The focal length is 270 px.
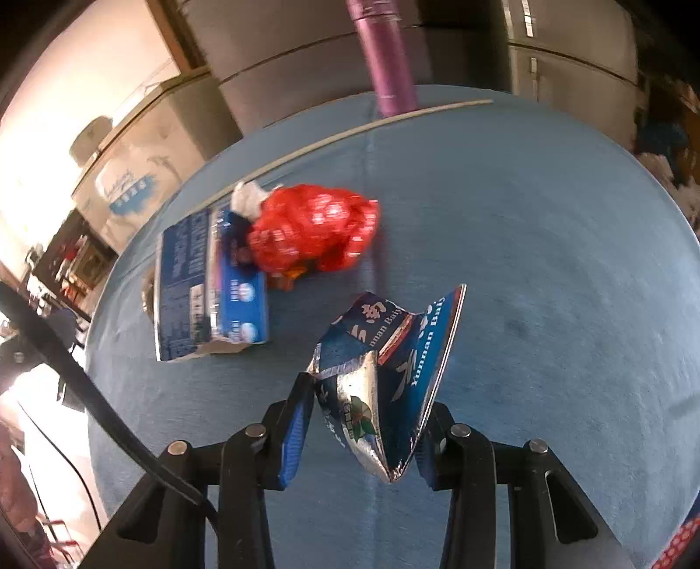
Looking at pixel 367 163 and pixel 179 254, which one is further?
pixel 367 163

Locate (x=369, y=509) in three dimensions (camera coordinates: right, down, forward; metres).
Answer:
(0.007, 0.092, 0.099)

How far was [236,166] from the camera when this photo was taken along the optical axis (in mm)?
373

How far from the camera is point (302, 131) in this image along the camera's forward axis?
1.261 ft

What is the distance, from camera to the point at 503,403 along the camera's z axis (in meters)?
0.11

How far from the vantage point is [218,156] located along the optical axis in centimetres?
47.4

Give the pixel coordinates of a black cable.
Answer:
(88,394)

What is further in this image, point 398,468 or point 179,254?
point 179,254

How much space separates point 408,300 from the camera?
0.504 feet

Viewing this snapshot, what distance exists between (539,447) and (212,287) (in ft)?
0.51

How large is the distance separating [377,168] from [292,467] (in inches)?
10.27

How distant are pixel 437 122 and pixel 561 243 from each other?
0.834 feet

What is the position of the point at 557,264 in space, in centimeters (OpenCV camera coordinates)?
(13.4, -2.9, 13.9)

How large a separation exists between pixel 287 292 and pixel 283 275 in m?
0.03

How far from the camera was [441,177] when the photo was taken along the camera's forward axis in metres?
0.21

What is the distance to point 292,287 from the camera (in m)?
0.18

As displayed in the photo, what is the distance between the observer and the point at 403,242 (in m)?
0.18

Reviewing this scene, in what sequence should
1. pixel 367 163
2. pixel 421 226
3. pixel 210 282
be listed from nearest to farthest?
pixel 210 282 < pixel 421 226 < pixel 367 163
